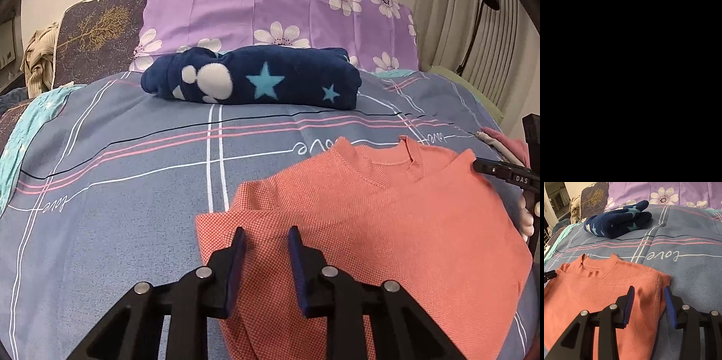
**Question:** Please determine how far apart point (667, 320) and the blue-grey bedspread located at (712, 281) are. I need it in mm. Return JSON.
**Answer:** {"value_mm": 89}

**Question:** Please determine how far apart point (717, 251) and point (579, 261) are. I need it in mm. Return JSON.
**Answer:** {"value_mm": 356}

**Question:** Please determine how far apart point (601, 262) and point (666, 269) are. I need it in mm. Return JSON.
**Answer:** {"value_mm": 155}

